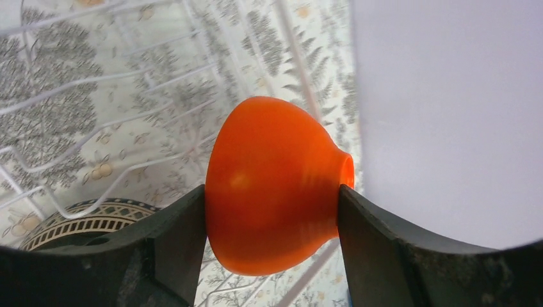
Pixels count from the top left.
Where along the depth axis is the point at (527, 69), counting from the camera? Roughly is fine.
12 inches
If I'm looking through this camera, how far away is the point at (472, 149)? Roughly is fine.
14 inches
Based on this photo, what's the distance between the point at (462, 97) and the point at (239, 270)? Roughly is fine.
14 inches
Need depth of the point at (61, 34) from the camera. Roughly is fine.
8 inches
